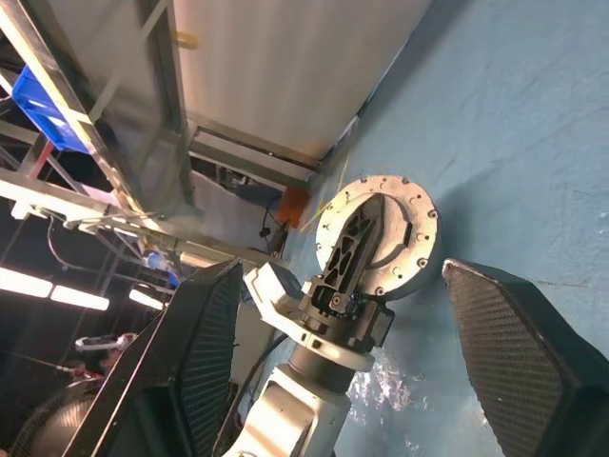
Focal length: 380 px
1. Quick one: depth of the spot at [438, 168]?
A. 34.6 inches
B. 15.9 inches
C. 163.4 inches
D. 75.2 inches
B
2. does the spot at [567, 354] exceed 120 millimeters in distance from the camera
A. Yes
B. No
B
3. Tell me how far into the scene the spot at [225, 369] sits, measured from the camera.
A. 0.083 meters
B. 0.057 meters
A
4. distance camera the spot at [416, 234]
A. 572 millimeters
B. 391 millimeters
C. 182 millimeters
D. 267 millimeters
D
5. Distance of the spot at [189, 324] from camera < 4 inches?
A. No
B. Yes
B
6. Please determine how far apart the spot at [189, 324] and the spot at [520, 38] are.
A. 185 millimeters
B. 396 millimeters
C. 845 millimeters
B
